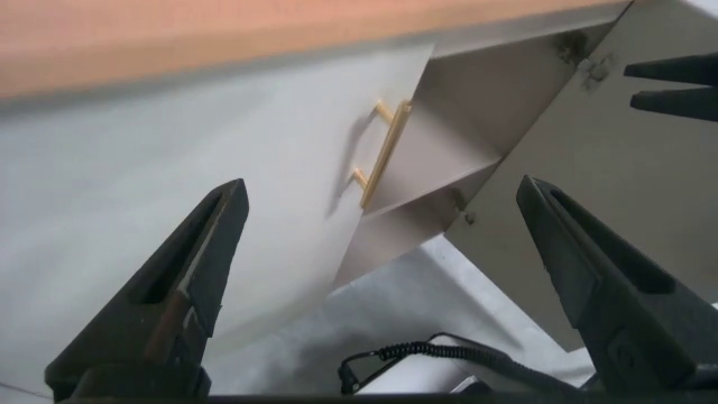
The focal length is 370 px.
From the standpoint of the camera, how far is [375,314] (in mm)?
884

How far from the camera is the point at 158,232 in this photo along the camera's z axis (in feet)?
0.807

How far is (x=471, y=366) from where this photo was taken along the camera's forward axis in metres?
0.666

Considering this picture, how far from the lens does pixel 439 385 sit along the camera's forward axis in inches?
25.41

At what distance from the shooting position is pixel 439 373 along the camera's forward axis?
0.648 m

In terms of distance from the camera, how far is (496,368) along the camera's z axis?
2.227ft

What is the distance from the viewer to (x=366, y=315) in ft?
2.875

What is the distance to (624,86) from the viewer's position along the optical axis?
51.4cm

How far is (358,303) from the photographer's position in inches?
34.80
